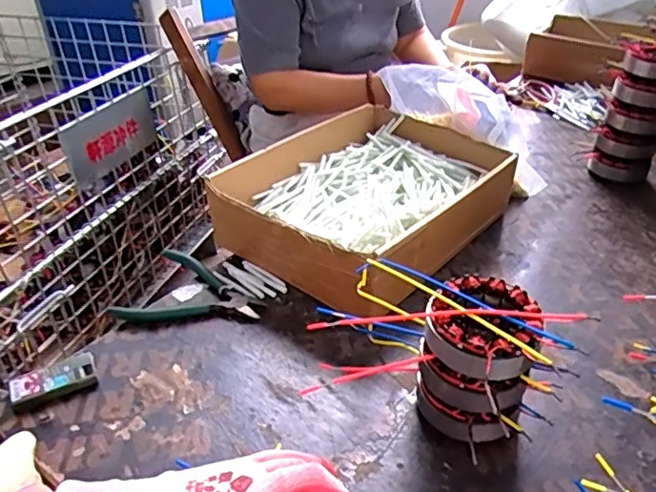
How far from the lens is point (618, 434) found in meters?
0.453

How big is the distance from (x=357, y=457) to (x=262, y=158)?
0.374 metres

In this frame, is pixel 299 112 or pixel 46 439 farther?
pixel 299 112

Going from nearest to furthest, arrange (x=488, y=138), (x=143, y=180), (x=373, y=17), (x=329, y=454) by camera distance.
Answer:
(x=329, y=454) → (x=488, y=138) → (x=373, y=17) → (x=143, y=180)

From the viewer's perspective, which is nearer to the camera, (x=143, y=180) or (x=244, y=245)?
(x=244, y=245)

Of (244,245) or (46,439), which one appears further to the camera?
(244,245)

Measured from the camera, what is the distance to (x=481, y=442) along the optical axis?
445 millimetres

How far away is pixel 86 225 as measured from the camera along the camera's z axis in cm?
107.2

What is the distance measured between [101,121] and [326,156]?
536 mm

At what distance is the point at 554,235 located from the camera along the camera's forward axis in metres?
0.700

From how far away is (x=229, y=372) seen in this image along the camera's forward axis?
51.8cm

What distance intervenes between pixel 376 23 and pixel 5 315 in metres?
0.860

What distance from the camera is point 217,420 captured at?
1.554ft

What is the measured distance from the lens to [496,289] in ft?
1.439

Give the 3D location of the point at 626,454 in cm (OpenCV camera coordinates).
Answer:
(24.3, 16.9, 44.1)

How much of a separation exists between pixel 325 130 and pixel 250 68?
0.407 meters

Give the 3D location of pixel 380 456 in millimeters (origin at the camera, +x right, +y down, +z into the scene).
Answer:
(42, 168, 444)

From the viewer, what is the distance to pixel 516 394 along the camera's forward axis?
1.362 ft

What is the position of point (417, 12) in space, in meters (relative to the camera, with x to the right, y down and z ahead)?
(0.182, -0.474, 1.130)

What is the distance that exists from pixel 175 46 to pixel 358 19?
414 millimetres

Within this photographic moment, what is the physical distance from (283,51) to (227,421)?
73.2cm

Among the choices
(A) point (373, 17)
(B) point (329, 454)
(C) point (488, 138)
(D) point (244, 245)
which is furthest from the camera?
(A) point (373, 17)

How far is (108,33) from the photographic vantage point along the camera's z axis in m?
1.386
